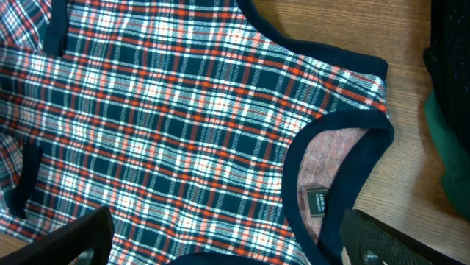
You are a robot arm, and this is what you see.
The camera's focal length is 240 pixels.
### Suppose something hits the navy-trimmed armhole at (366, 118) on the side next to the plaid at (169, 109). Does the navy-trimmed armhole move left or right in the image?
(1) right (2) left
1

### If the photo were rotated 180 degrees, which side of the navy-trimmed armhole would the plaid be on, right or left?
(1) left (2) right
2

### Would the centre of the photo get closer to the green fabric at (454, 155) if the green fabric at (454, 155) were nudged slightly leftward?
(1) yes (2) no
1

